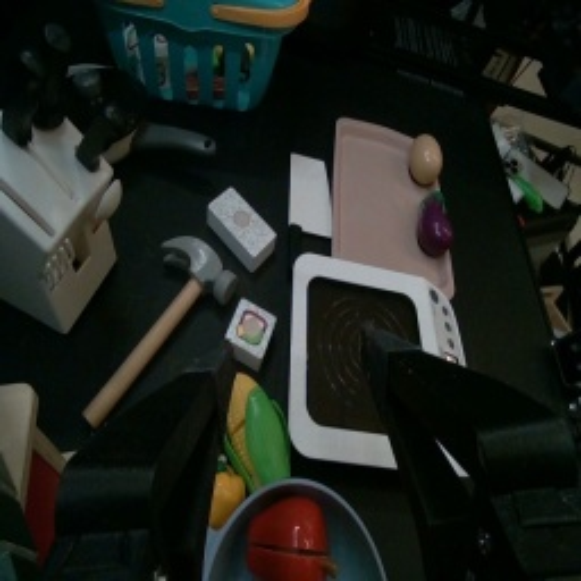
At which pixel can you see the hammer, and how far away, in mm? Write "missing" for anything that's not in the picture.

(169, 318), 316 millimeters

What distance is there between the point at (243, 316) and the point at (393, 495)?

178 millimeters

